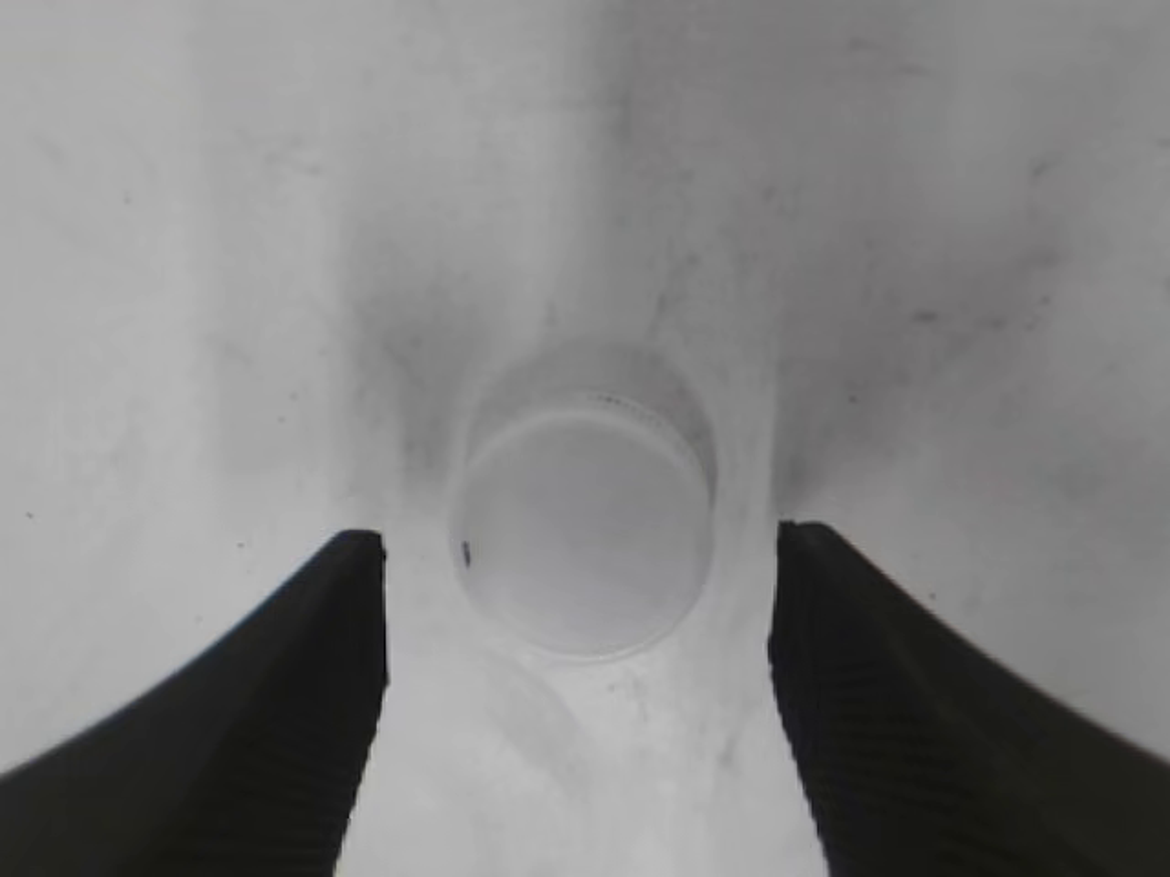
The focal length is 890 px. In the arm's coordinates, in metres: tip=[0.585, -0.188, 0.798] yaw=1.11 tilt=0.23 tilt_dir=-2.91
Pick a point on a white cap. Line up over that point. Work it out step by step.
White cap: at (580, 532)
Going straight down, the gripper lands at: (596, 539)
Offset right in the image: about -0.003 m
Offset up in the image: about 0.001 m
Image right, in the arm's axes = (cos(yaw), sin(yaw)) = (cos(1.11), sin(1.11)) = (0.445, 0.896)
Image up, in the arm's axes = (-sin(yaw), cos(yaw)) = (-0.896, 0.445)
Move = offset right * image right + offset up * image up = -0.003 * (0.445, 0.896) + 0.001 * (-0.896, 0.445) = (-0.002, -0.002) m
Goal = tip + move = (0.585, -0.188) + (-0.002, -0.002) = (0.583, -0.190) m
Length of the move = sqrt((-0.002)^2 + (-0.002)^2) = 0.003 m
Lined up before the move (within 0.02 m)? 0.003 < 0.02, so yes
